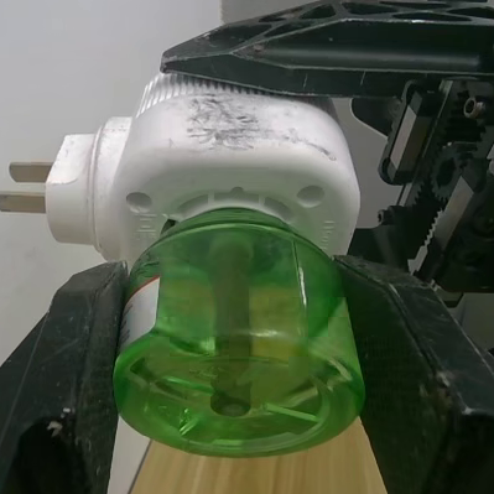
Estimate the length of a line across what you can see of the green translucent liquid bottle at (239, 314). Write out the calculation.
True size: about 4.3 cm
Edges: (239, 209), (239, 456)
Size in the image = 456 - 209 = 247 px
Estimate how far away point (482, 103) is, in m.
0.097
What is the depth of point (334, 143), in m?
0.096
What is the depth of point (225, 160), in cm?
8.6
